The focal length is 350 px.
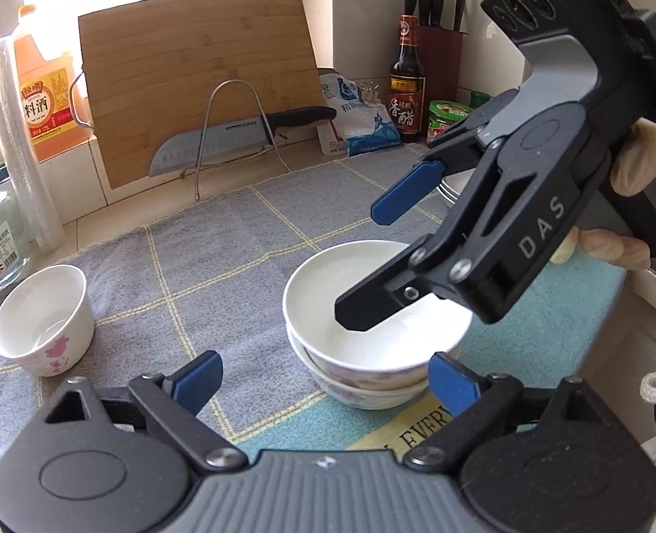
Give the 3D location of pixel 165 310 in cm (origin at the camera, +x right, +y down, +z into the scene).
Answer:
(-14.6, 3.9, 28.6)

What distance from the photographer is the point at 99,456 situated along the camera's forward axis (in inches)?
1.90

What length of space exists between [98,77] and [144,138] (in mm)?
110

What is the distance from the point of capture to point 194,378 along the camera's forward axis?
11.5cm

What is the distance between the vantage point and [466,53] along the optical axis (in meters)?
0.572

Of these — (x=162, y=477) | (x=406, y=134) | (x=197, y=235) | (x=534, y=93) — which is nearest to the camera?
(x=162, y=477)

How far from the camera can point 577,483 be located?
0.039 metres

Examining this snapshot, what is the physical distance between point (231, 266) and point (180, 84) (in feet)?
0.875

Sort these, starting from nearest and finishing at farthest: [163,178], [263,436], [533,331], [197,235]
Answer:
[263,436] < [533,331] < [197,235] < [163,178]

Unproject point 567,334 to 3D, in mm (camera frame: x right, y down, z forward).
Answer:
(220, 62, 258)

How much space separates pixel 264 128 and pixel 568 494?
1.654ft

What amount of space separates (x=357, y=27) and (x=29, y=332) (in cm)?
68.6

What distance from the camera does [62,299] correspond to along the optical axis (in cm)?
25.8

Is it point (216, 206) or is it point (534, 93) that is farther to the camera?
point (216, 206)

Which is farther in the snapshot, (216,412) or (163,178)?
(163,178)

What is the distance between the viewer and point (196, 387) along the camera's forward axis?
0.375 feet

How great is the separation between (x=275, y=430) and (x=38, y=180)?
419 millimetres

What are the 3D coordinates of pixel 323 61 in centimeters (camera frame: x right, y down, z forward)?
(-0.8, -38.9, 57.8)

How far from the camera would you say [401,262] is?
122mm

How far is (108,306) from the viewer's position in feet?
0.925

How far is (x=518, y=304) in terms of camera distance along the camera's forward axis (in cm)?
29.1

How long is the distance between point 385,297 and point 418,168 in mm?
110

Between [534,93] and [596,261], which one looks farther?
[596,261]
